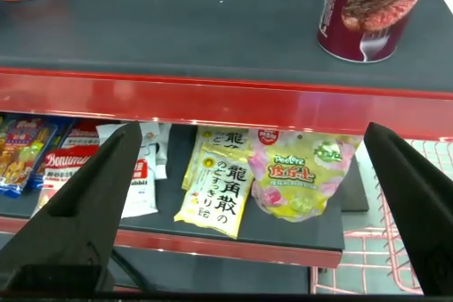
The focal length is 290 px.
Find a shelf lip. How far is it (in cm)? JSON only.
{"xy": [212, 97], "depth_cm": 24.2}
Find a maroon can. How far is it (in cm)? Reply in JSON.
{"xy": [368, 17], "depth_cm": 20.8}
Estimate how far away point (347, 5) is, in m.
0.209
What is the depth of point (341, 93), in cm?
22.9
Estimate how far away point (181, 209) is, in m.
0.602
